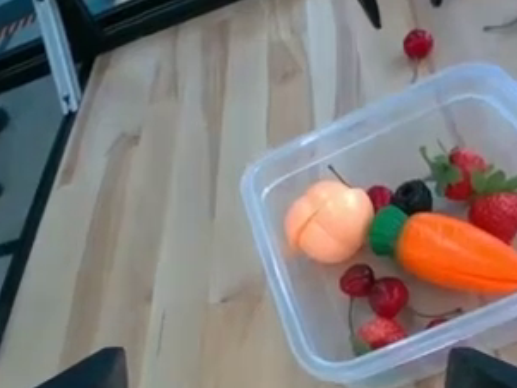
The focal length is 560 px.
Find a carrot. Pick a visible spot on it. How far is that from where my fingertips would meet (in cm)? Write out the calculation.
Where the fingertips would meet: pixel (305, 373), depth ≈ 10.9 cm
Carrot: pixel (449, 253), depth ≈ 30.0 cm
Ahead = object depth - fingertip depth = 30.0 - 10.9 = 19.1 cm
Right of the fingertips ≈ 9.6 cm
Down from the fingertips ≈ -3.2 cm
Straight-line distance = √(ahead² + right² + down²) = √(19.1² + 9.6² + (-3.2)²) = 21.6 cm
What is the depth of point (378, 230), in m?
0.328
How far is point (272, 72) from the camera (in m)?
0.533
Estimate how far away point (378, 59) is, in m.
0.484
